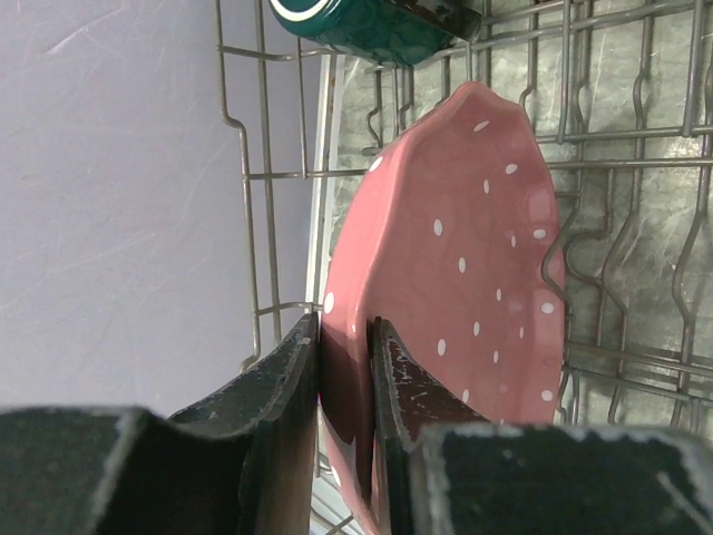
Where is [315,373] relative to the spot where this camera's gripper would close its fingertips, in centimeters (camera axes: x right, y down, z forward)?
(-0.8, 0.7, -3.4)

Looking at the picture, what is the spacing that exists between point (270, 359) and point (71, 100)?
11.08 inches

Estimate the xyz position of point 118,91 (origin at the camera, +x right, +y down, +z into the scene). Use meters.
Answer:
(-0.157, -0.116, 0.320)

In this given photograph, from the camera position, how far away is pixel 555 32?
253 mm

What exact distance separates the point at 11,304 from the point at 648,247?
1.247 ft

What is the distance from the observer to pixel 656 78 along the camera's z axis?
0.743ft

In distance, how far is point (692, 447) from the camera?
0.106 feet

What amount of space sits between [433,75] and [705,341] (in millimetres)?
218

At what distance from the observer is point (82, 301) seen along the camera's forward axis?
34.3 centimetres

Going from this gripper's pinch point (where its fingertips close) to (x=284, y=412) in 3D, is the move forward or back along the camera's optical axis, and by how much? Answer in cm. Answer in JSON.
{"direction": "back", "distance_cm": 7.2}

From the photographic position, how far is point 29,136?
0.292 m

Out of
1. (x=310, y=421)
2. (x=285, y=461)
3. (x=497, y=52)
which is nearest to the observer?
(x=285, y=461)

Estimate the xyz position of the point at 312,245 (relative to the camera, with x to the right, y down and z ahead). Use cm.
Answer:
(-3.9, -1.9, 43.7)

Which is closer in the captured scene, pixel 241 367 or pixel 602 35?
pixel 602 35

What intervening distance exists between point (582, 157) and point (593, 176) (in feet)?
0.039

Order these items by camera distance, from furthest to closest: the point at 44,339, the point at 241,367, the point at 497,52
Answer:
the point at 241,367 → the point at 44,339 → the point at 497,52

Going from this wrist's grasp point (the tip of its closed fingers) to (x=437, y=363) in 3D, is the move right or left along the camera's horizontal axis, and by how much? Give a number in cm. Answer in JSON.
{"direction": "right", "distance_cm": 3.5}

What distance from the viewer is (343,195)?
1.282ft

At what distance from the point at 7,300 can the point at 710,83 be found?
404mm

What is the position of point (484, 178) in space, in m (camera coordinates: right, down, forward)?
(0.059, -0.041, 0.220)

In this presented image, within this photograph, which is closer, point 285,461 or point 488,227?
point 285,461

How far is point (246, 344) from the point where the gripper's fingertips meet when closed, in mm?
331

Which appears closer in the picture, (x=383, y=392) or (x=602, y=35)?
(x=383, y=392)

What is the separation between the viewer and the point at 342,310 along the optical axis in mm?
125

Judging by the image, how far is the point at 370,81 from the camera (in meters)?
0.350

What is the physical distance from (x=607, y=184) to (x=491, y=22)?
116mm

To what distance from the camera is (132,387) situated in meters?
0.389
